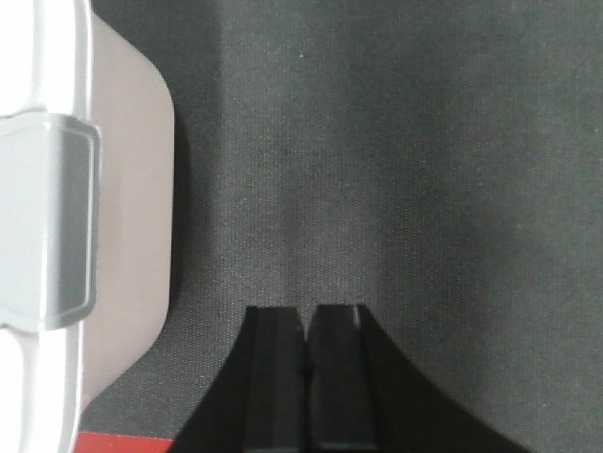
<question>Measure the straight-line distance from pixel column 383, row 249 to the grey latch at column 49, row 220.</question>
<answer>18.2cm.</answer>
<question>Check which of pixel column 497, row 332 and the grey latch at column 49, row 220 is farther from the camera.</question>
<answer>Pixel column 497, row 332.</answer>
<question>Which object has the greater depth, pixel column 17, row 342 or pixel column 564, row 434?</question>
<answer>Pixel column 564, row 434.</answer>
